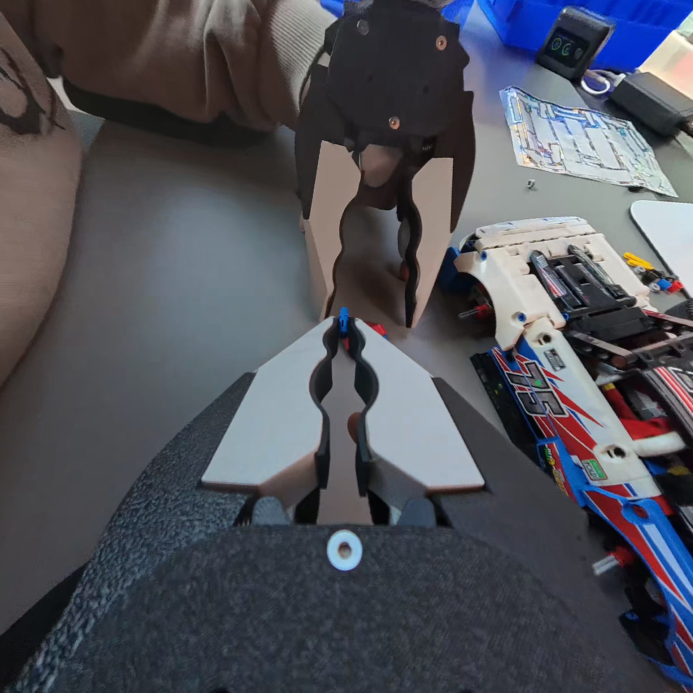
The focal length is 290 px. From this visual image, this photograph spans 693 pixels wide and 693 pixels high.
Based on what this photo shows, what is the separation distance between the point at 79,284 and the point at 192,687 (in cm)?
23.1

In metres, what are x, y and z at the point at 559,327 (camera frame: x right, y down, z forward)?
(0.125, -0.011, 0.171)

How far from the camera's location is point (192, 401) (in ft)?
0.55

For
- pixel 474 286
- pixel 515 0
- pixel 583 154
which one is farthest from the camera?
pixel 515 0

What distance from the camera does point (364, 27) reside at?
0.466ft

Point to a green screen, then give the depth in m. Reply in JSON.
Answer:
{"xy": [570, 43], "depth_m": 0.421}

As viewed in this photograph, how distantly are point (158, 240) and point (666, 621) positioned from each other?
0.36 m

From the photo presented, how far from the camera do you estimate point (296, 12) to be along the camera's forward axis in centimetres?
18.8

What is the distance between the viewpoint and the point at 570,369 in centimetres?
15.8

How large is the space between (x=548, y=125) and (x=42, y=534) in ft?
1.94

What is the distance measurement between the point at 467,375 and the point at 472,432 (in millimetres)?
134

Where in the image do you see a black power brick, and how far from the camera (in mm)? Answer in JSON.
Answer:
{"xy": [652, 101], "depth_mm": 396}

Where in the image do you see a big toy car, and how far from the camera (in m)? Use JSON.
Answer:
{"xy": [562, 356], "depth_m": 0.161}

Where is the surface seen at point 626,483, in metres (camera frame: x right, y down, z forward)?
(0.134, 0.065, 0.139)

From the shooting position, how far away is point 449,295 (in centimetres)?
22.9

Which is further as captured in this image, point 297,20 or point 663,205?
point 663,205

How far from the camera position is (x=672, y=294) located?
266 millimetres

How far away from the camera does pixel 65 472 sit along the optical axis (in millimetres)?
144

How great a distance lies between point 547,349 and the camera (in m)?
0.17

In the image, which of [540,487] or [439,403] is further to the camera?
[439,403]

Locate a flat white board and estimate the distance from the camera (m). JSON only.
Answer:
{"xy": [667, 232], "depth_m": 0.301}
